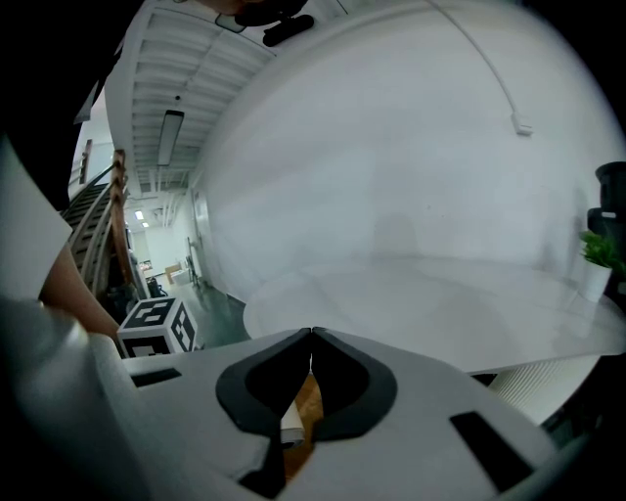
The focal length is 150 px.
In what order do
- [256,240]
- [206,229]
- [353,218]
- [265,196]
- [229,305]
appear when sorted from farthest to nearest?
[206,229] → [229,305] → [256,240] → [265,196] → [353,218]

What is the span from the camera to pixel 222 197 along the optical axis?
1.547 meters

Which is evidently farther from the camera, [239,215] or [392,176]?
[239,215]

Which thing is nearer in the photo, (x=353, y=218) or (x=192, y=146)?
(x=353, y=218)

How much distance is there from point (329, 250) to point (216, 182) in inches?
70.23

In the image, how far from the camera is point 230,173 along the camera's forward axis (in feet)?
4.457

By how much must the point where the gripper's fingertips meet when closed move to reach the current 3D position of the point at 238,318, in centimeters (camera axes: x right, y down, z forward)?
(-86.2, 74.5, 144.4)

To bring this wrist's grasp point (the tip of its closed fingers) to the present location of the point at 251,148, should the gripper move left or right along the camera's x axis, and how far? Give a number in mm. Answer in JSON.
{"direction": "left", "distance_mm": 514}

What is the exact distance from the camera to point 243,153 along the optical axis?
1172mm

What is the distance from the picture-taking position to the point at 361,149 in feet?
1.956

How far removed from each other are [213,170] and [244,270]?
144.3 centimetres

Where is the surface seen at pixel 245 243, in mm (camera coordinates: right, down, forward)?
(-648, -73, 1359)

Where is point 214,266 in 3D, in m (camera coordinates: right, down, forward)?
(-1.564, 0.256, 2.125)

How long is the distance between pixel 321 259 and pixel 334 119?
78.3 cm

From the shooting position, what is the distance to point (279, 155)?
905 millimetres

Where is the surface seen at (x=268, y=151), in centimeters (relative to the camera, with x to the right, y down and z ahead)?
(-32.6, -74.4, 96.3)

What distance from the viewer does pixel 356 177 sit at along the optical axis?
2.104 feet

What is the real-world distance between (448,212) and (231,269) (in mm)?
2006

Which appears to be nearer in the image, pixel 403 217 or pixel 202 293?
pixel 403 217

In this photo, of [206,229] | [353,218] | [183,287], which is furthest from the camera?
[183,287]

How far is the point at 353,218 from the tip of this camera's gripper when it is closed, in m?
0.654

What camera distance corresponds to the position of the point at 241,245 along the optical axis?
141.5 centimetres

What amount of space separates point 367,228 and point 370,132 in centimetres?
45.5

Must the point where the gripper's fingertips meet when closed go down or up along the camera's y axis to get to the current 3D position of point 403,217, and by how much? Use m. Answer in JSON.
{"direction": "up", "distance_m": 0.191}

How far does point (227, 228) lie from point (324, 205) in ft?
4.290

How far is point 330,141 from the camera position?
67.8 centimetres

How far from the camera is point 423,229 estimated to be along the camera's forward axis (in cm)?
51.6
